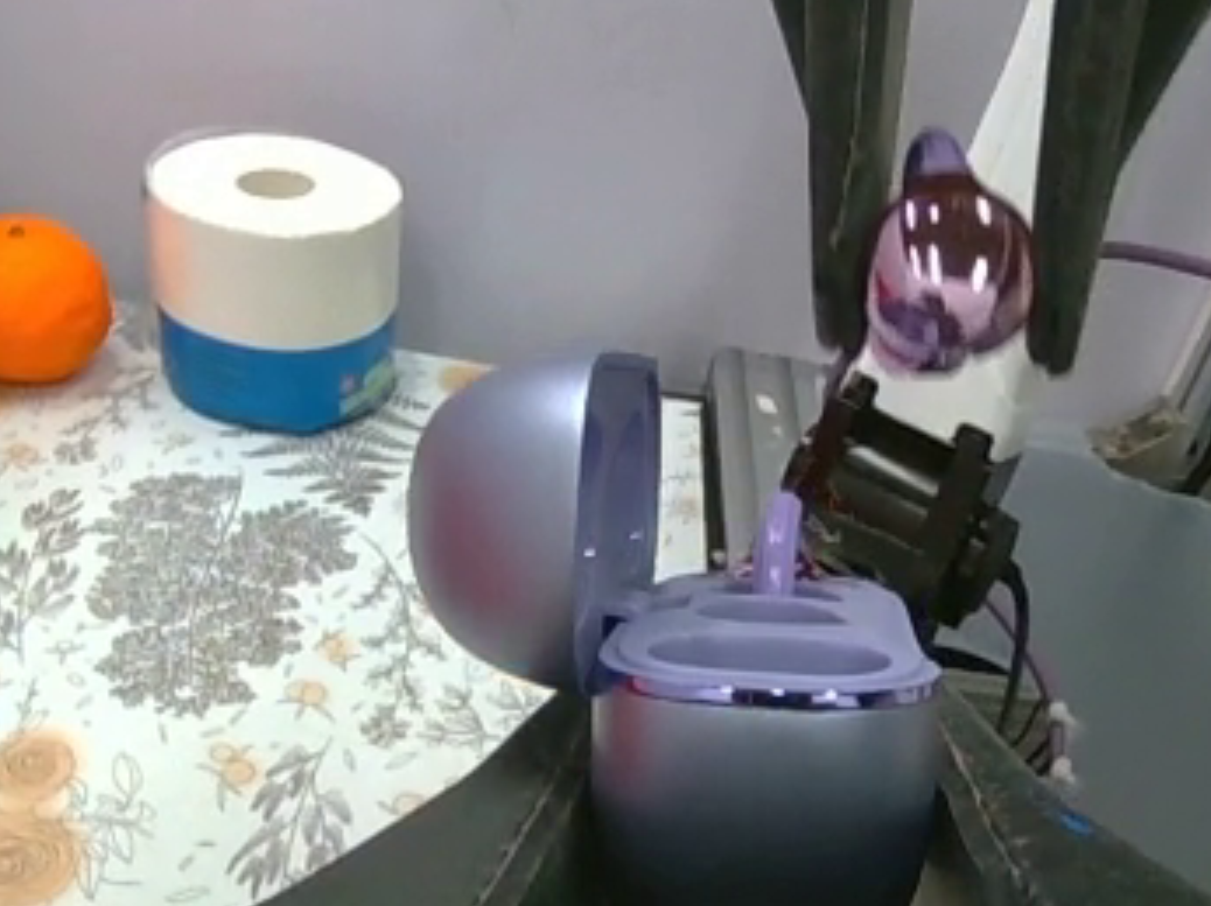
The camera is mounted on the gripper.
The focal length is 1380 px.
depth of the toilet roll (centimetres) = 61.2
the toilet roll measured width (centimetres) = 11.0
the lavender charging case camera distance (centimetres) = 9.6
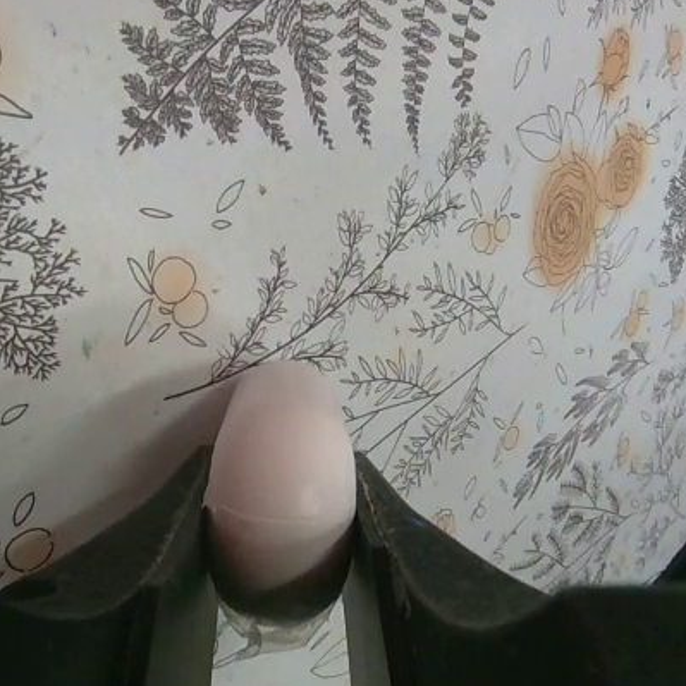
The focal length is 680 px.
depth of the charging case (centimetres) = 10.2
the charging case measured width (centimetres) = 2.3
